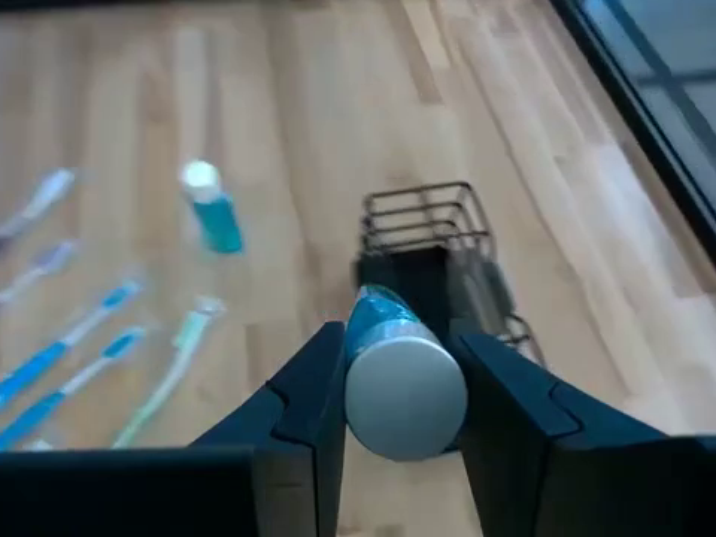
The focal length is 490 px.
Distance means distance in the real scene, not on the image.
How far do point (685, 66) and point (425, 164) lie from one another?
6.081ft

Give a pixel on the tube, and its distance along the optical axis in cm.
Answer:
(394, 373), 8.3 cm

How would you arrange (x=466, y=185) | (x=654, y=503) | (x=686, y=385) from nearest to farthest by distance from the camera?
(x=654, y=503)
(x=686, y=385)
(x=466, y=185)

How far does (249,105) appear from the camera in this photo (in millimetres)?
483

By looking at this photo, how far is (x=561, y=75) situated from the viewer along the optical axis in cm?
52.8

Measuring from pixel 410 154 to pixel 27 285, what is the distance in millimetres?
345

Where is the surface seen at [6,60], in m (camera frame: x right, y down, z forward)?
(-0.363, -0.215, 0.492)

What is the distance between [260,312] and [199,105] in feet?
0.77

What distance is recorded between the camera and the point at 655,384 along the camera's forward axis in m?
0.37

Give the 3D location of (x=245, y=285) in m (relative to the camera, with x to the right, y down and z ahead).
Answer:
(-0.090, 0.014, 0.389)

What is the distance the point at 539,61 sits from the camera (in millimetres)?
537

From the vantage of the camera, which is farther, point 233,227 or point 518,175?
point 518,175

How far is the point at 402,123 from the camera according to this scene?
48.2 centimetres

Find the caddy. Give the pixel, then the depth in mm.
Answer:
(443, 269), 382 mm

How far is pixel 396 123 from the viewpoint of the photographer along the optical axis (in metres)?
0.48

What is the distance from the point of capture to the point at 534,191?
17.74 inches

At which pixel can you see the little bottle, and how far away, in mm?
(211, 208), 347 mm

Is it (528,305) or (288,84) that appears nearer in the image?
(528,305)

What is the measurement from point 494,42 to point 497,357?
0.55 m

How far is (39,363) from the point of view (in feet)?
1.15
